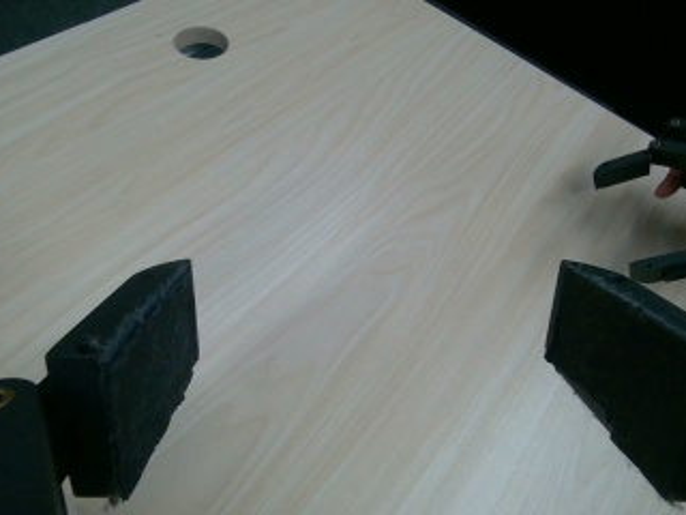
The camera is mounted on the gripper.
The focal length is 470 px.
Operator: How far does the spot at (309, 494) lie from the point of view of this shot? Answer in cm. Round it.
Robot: 25
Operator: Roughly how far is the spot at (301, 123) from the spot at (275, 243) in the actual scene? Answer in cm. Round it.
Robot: 13
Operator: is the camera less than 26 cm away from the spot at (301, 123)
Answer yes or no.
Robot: No.
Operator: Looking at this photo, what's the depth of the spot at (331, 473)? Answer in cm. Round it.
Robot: 26
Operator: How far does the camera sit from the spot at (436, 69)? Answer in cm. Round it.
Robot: 47
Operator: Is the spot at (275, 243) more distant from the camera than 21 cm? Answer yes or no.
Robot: Yes.
